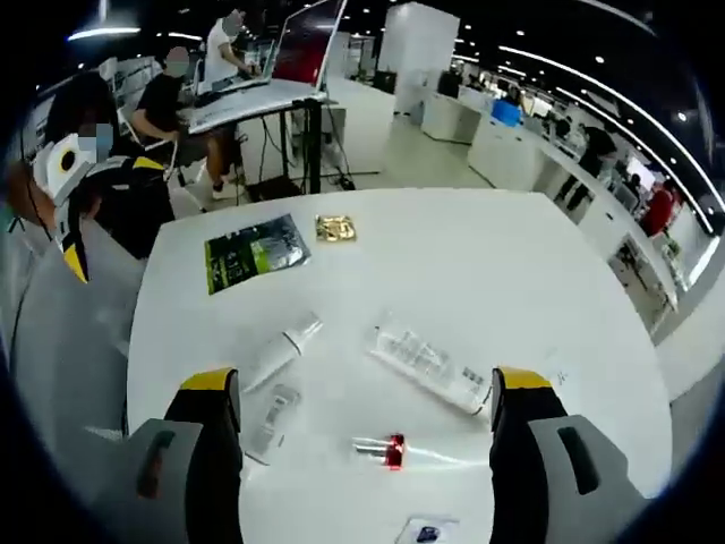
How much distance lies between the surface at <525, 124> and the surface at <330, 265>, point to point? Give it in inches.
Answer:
180.1
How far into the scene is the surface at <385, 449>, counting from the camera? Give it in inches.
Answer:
6.9
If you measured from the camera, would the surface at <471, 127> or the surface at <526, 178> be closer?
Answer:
surface at <526, 178>
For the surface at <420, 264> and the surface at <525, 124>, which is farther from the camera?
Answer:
surface at <525, 124>
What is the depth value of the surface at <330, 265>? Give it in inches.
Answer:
13.2
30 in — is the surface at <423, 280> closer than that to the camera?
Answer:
Yes.
